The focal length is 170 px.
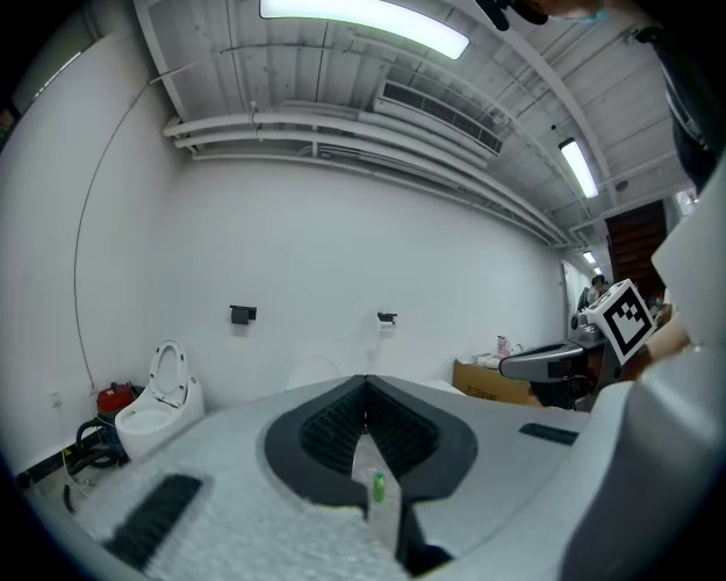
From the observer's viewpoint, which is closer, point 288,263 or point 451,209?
point 288,263

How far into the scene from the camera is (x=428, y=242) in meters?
1.738

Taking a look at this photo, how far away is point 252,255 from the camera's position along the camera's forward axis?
50.93 inches

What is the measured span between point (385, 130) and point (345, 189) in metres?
0.653

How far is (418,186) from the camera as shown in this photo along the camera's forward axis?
1.710m

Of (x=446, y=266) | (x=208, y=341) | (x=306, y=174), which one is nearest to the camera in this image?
(x=208, y=341)

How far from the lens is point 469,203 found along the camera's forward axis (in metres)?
1.891

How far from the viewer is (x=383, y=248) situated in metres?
1.598

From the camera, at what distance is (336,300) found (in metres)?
1.434

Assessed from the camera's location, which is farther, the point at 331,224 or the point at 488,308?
the point at 488,308

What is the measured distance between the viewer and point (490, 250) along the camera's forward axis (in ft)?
6.592

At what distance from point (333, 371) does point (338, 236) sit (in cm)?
108.9

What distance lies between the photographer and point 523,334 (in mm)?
2052

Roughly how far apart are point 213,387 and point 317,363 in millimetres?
1020

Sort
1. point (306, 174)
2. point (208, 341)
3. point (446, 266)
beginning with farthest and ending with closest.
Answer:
point (446, 266) > point (306, 174) > point (208, 341)

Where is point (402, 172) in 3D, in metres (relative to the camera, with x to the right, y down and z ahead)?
(0.443, -1.326, 1.730)

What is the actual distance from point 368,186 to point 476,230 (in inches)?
58.46

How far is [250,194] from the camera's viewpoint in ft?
4.371

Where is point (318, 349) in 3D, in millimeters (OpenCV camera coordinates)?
(-356, 475, 1354)

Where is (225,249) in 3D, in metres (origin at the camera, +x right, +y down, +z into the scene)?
(-1.152, -0.348, 1.237)

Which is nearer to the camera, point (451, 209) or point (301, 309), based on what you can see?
point (301, 309)

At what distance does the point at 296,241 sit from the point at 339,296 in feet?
1.961

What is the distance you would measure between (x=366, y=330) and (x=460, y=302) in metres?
1.089
